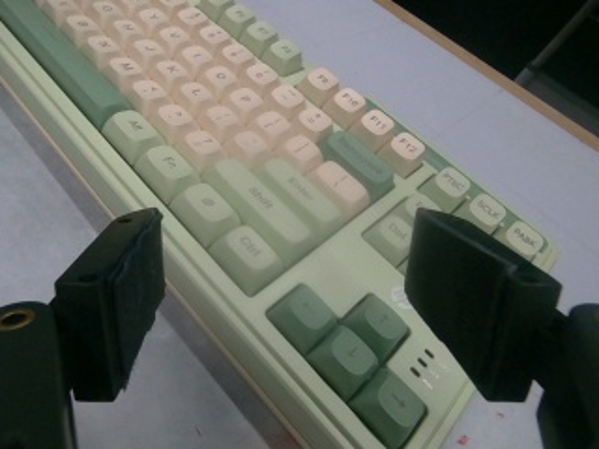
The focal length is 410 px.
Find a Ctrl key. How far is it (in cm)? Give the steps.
Pixel: (244, 257)
Edge pixels: (226, 235), (267, 281)
Apparent size = √((267 - 226)² + (281 - 235)²) = 62 px
Actual size ≈ 2.2 cm
Distance from the camera = focal length × actual size / apparent size = 410 × 2.2 / 62 = 14.5 cm
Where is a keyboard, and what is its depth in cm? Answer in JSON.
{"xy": [203, 128], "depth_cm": 18.1}
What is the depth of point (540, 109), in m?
0.42
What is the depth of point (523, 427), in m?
0.16
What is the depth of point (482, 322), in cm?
7.6
